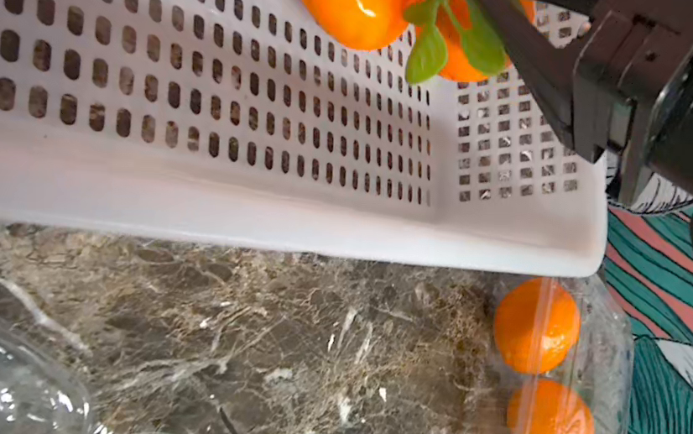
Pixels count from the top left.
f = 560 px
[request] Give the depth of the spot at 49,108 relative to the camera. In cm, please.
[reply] around 22.4 centimetres
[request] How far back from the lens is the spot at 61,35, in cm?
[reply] around 22.8 centimetres
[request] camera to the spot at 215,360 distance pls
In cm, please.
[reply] around 25.9 centimetres
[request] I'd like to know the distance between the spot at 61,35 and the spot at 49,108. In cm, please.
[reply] around 2.6 centimetres
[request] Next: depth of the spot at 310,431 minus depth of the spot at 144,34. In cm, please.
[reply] around 3.9 centimetres
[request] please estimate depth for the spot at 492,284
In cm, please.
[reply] around 41.6 centimetres
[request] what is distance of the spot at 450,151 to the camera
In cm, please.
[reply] around 37.6 centimetres
